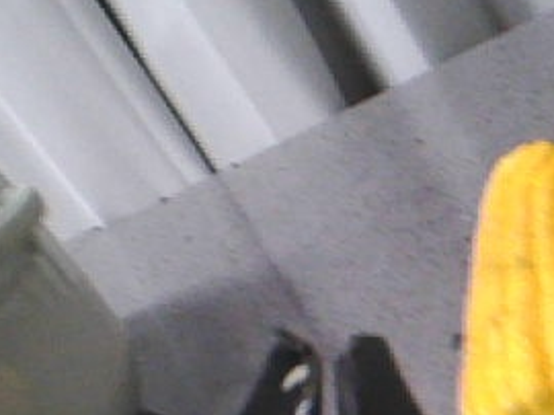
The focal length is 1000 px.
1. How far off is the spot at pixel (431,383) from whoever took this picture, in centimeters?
35.4 cm
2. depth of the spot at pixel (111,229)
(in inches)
30.3 in
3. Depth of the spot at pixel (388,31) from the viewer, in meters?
0.696 m
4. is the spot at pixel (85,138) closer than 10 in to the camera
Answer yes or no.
no
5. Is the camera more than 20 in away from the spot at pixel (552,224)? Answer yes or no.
no
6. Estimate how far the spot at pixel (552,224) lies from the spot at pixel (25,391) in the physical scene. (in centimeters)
19.0 cm
